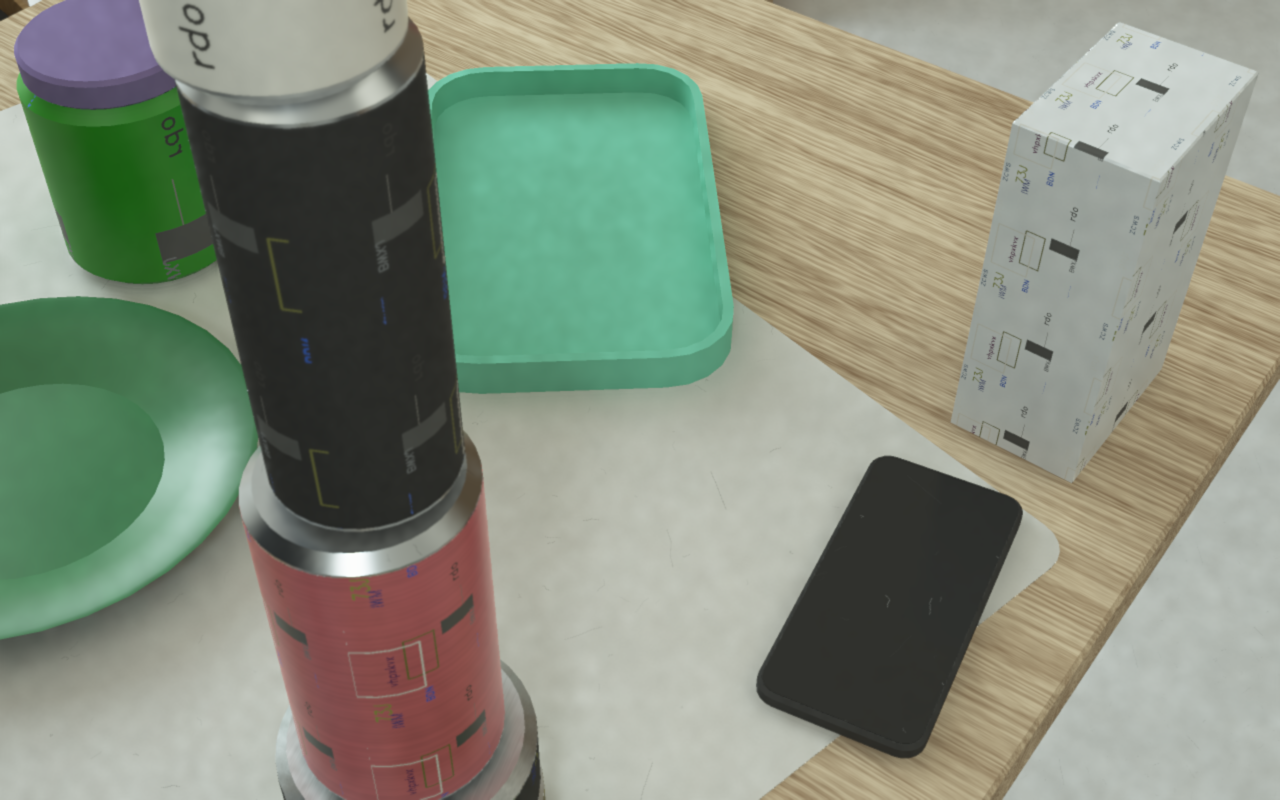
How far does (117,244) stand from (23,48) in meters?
0.098

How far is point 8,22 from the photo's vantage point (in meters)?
0.950

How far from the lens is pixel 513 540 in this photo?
26.08 inches

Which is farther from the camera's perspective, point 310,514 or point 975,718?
point 975,718

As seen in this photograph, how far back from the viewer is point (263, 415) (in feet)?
1.278

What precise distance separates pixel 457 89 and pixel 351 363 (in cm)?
54.1

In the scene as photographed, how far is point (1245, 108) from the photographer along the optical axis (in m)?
0.636

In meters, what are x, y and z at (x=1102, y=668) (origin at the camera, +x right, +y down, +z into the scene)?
(0.452, 0.262, 1.545)

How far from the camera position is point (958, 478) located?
0.679 metres

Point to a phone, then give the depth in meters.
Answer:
[891,606], 0.629 meters

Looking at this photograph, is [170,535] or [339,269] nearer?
[339,269]

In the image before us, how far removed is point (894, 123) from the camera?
882mm

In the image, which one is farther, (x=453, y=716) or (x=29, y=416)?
(x=29, y=416)

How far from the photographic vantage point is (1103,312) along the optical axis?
624 millimetres

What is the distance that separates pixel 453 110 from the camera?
88.1 centimetres

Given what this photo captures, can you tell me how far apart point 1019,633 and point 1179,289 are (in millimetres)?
175

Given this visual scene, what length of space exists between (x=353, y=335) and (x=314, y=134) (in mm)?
56

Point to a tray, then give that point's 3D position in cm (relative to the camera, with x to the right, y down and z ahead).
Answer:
(580,228), at (-3.0, -8.8, 80.7)

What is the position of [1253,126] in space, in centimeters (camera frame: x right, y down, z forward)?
(85.4, -38.1, 220.2)
